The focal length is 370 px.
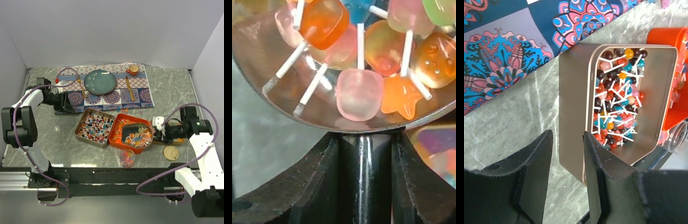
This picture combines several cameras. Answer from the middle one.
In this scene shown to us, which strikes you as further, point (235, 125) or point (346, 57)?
point (235, 125)

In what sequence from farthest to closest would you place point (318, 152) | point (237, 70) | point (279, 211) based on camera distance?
point (237, 70) → point (318, 152) → point (279, 211)

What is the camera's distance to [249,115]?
11.84 inches

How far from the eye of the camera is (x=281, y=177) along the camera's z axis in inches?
3.88

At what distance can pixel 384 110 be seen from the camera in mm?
124

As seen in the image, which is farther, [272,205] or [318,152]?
[318,152]

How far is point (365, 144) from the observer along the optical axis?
123 millimetres

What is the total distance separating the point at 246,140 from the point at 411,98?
205mm

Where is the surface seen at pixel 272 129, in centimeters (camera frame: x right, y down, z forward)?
(-5.6, 1.3, 30.1)

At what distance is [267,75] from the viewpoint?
0.423 feet

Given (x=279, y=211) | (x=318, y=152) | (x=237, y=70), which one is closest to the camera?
(x=279, y=211)

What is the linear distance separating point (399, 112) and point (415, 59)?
0.77 inches

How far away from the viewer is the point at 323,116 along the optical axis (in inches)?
4.92

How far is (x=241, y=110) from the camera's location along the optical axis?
30.1 centimetres

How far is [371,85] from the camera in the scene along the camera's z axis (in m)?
0.12

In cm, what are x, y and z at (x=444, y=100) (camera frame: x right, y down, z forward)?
(3.3, -0.4, 12.1)

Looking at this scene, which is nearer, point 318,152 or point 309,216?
point 309,216

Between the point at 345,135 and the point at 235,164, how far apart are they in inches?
7.76

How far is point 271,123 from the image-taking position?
30.2 centimetres

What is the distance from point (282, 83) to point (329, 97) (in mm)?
17

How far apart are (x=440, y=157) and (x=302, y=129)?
11.2 cm

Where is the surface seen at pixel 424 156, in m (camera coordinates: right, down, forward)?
(0.063, 0.035, 0.288)

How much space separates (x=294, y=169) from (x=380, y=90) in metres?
0.04
